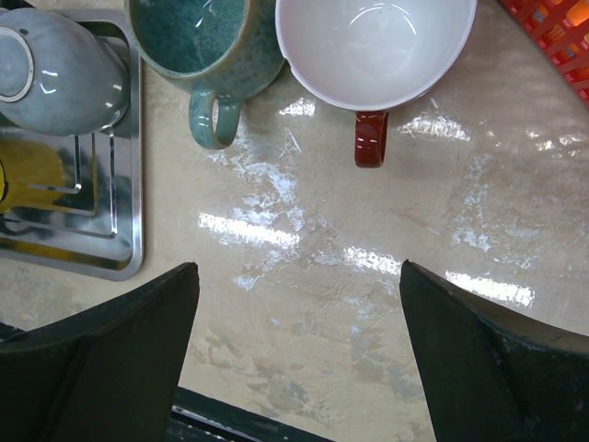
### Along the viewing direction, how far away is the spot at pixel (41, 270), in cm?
41.9

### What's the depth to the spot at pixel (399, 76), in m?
0.265

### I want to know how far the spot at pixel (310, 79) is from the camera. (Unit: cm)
22.4

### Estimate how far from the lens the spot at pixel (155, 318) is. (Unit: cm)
10.5

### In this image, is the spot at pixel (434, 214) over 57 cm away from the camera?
nope

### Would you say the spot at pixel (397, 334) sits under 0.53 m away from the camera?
yep

